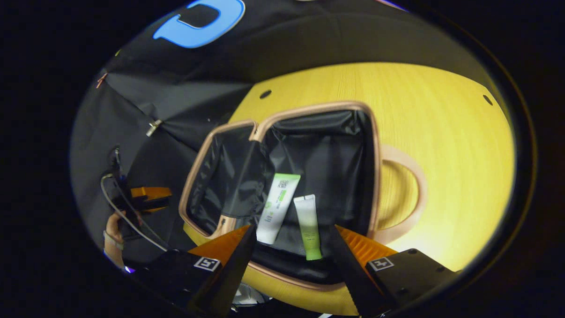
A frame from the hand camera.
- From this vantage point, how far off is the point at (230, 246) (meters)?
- 0.092m
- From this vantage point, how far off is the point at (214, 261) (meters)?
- 0.061m
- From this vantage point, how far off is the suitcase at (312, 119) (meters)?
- 0.278m
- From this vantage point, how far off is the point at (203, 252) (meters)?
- 0.076m
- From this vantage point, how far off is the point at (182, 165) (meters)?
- 0.603m
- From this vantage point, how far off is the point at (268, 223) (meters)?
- 0.236m
